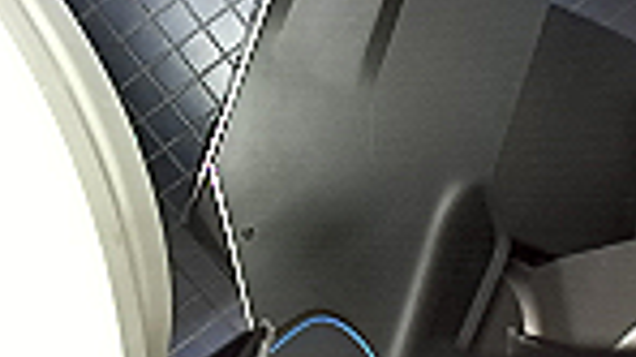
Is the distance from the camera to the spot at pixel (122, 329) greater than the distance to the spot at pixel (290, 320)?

No.

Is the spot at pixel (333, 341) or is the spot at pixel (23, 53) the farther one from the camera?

spot at pixel (333, 341)

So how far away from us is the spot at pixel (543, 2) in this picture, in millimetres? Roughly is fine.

342

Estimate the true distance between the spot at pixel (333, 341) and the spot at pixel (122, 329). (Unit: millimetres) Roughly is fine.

187

